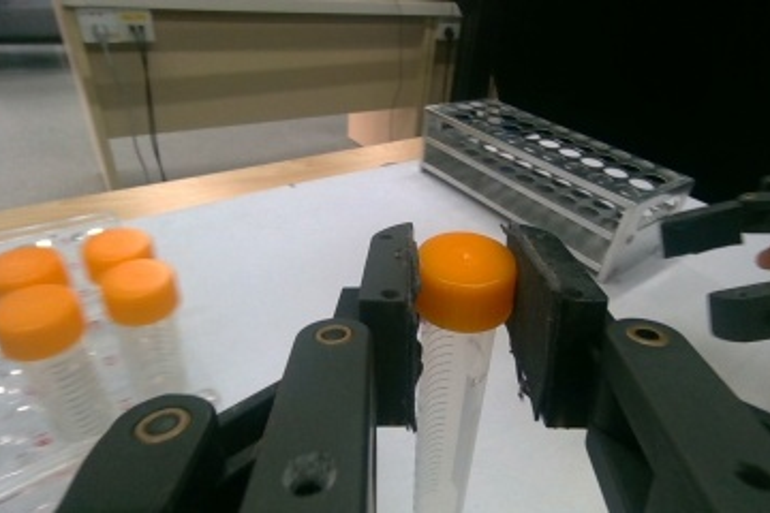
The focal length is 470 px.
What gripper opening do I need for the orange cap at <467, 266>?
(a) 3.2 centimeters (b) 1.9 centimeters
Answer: (b)
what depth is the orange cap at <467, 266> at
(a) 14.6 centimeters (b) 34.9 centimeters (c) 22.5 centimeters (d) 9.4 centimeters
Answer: (d)
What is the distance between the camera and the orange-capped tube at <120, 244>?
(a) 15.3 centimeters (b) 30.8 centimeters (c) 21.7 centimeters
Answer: (a)
